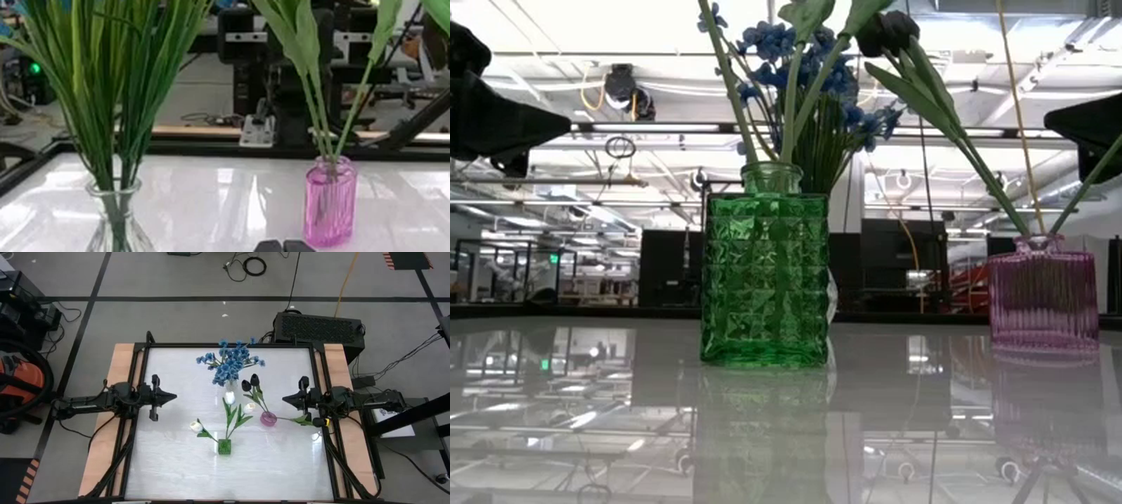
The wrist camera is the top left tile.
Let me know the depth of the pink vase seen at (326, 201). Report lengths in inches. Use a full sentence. Relative to the camera, the pink vase seen at (326, 201) sits at a depth of 19.3 inches.
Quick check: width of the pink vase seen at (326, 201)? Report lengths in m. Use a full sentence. Side to side, the width of the pink vase seen at (326, 201) is about 0.049 meters.
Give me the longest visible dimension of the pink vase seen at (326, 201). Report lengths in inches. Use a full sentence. Physically, the pink vase seen at (326, 201) is about 3.4 inches in length.
